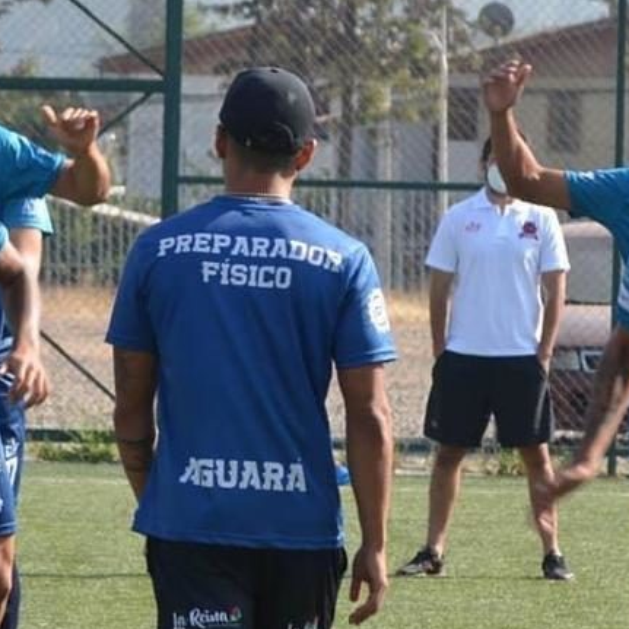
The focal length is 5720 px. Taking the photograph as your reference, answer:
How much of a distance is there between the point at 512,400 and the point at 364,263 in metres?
15.6

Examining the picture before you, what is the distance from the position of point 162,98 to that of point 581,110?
149 inches

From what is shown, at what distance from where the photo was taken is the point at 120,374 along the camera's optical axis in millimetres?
12159

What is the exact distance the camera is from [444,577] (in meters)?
26.7

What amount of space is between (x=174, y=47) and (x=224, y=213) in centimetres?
2466

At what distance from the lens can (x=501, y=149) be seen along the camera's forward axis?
46.7ft

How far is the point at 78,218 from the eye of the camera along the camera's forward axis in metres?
40.3

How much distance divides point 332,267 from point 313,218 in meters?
0.39

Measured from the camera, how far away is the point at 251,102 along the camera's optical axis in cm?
1196

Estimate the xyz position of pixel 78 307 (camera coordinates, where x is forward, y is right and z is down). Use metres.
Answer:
(38.11, -1.58, -0.05)

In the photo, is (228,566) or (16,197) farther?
(16,197)

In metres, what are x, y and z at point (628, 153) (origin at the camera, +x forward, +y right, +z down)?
(37.85, 2.07, -1.06)

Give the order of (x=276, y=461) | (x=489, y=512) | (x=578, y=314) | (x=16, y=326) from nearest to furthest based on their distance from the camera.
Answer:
(x=276, y=461), (x=16, y=326), (x=489, y=512), (x=578, y=314)

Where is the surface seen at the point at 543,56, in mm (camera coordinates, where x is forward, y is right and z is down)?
(39635, 1586, -1788)

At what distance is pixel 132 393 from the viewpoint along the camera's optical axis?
39.7 ft

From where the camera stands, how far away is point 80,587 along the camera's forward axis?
84.1 feet

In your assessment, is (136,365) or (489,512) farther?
(489,512)

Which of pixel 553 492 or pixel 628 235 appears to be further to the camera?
pixel 628 235

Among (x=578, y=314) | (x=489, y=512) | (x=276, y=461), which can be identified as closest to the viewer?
(x=276, y=461)

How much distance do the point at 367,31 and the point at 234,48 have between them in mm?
2168

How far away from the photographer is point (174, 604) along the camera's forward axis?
11930 millimetres

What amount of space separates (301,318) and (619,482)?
24.1m

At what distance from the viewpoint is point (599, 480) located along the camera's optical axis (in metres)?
36.2
